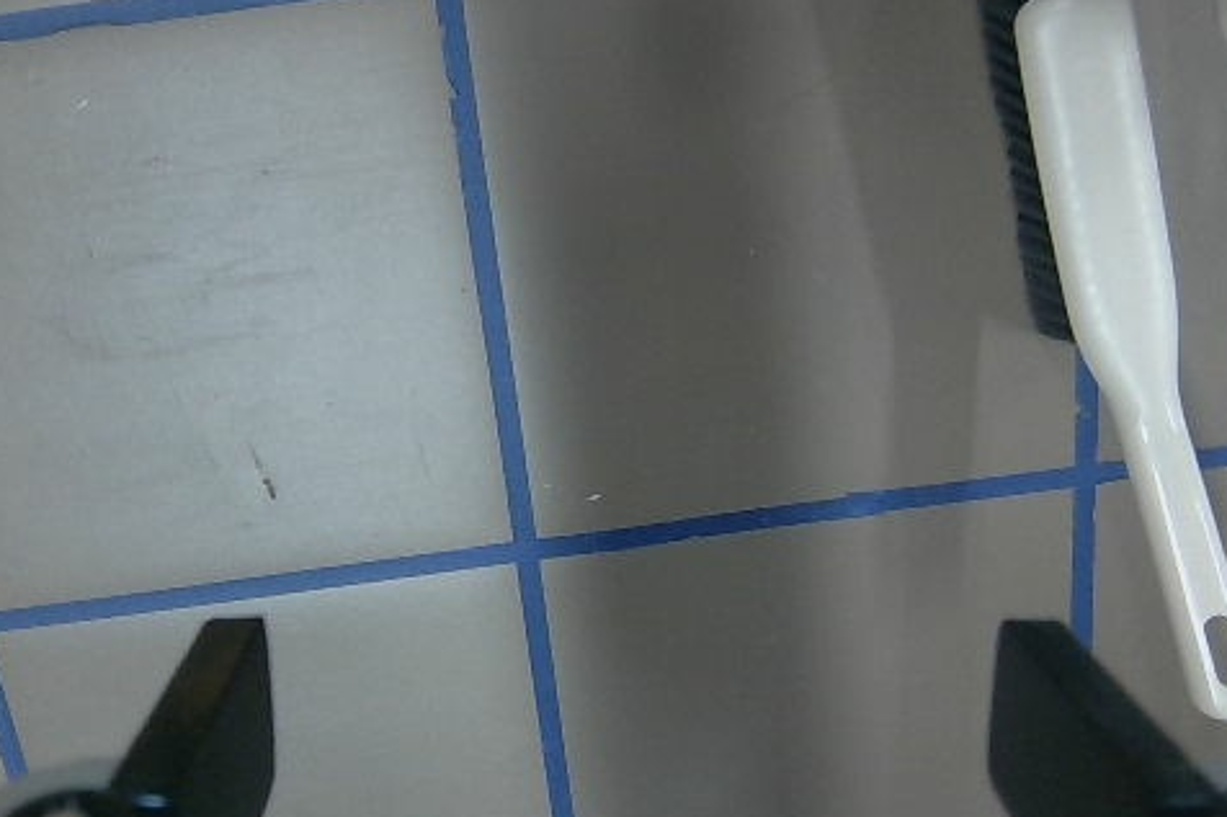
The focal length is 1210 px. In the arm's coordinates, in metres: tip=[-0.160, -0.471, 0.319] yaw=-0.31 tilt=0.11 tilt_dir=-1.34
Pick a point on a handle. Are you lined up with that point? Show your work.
Handle: at (1207, 619)
Where the gripper would land: (546, 213)
Error right in the picture ≈ 0.237 m
Error up in the picture ≈ -0.144 m
Picture right, in the arm's axes = (cos(yaw), sin(yaw)) = (cos(-0.31), sin(-0.31)) = (0.952, -0.305)
Picture up, in the arm's axes = (-sin(yaw), cos(yaw)) = (0.305, 0.952)
Move = error right × picture right + error up × picture up = 0.237 × (0.952, -0.305) + (-0.144) × (0.305, 0.952) = (0.182, -0.209) m
Target = tip + move = (-0.160, -0.471) + (0.182, -0.209) = (0.022, -0.680) m
Length of the move = √(0.182² + (-0.209)²) = 0.277 m
Lined up (within 0.02 m)? 0.277 ≥ 0.02, so no
